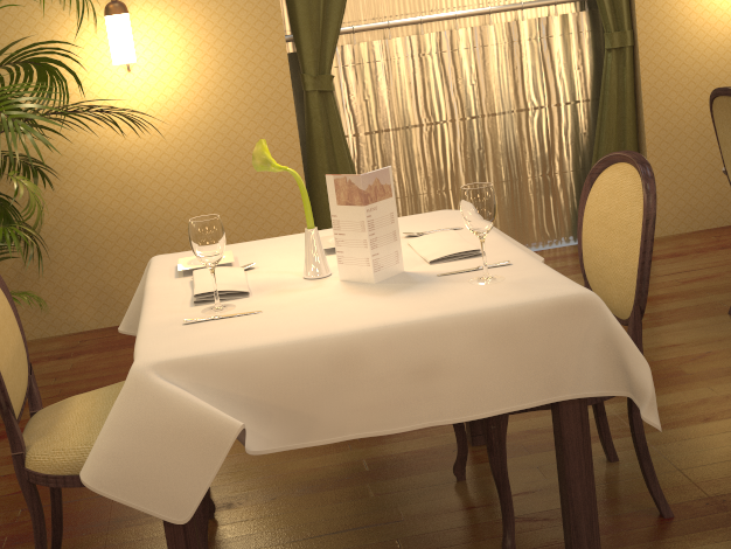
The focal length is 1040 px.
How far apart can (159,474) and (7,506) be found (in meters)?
1.46

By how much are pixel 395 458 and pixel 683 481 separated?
881mm

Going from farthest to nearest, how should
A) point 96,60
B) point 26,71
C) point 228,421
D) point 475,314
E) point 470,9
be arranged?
1. point 470,9
2. point 96,60
3. point 26,71
4. point 475,314
5. point 228,421

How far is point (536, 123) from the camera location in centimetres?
564

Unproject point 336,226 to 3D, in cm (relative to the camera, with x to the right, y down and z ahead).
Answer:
(-7, -12, 260)

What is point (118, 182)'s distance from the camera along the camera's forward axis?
516 cm

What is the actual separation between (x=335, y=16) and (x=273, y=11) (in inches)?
12.5

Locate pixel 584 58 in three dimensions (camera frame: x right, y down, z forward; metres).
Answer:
(1.19, -1.17, 5.61)

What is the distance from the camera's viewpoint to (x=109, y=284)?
527 cm

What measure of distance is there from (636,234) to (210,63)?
299 cm

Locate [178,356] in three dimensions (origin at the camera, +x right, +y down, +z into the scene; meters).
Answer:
(-0.40, 0.17, 2.19)

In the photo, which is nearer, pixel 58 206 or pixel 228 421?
pixel 228 421

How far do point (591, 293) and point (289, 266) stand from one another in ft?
2.93

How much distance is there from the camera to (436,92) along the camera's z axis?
552 centimetres

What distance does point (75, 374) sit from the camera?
4624mm

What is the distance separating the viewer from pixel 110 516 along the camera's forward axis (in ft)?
10.5

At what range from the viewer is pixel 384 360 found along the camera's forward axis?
2242 mm

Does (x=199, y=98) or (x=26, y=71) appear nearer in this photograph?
(x=26, y=71)

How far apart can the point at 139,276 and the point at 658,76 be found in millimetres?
2917

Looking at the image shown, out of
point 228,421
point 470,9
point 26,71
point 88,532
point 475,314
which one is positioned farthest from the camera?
point 470,9

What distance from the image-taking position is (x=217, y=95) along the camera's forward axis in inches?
202

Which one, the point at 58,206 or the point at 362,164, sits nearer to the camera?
the point at 58,206

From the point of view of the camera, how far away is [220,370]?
219 cm
